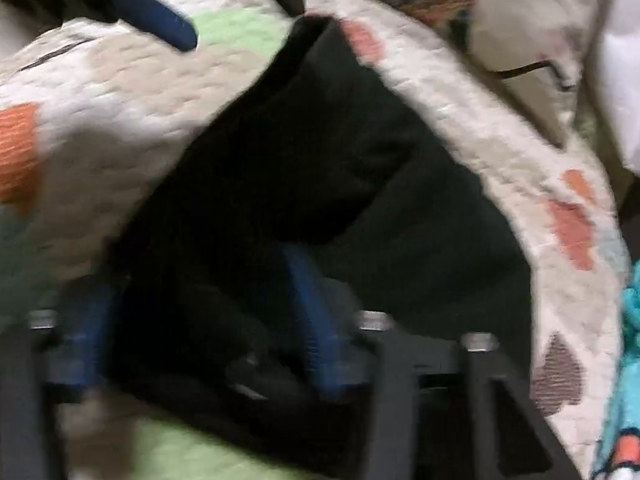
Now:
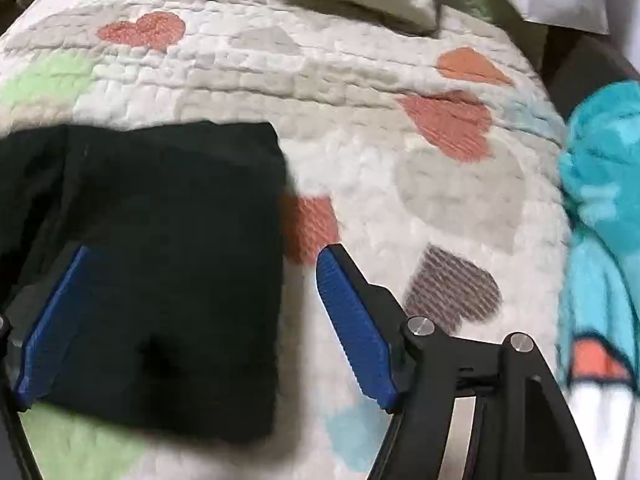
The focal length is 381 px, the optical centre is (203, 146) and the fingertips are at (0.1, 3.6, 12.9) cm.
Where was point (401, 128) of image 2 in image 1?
[543, 223]
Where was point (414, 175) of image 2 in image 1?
[549, 268]
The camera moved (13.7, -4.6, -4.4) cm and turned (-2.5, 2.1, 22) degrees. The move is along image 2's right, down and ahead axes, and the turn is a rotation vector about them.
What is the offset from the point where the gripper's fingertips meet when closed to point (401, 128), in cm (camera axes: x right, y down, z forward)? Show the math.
In image 1: (543, 223)
Lens distortion: too large to triangulate
Estimated depth ≈ 29.5 cm
Right of the camera ≈ 16.9 cm
Down from the camera ≈ -1.6 cm
Offset = (right, down, depth) - fingertips = (16.9, -1.6, 29.5) - (0.1, 3.6, 12.9) = (16.8, -5.2, 16.6) cm
If I closed now, would that point be between the fingertips? no
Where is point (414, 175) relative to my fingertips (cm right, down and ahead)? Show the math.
In image 1: (549, 268)
Lens distortion: too large to triangulate
Estimated depth ≈ 26.6 cm
Right of the camera ≈ 16.6 cm
Down from the camera ≈ 2.3 cm
Offset = (right, down, depth) - fingertips = (16.6, 2.3, 26.6) - (0.1, 3.6, 12.9) = (16.5, -1.3, 13.7) cm
If I closed now, would that point be between the fingertips? no
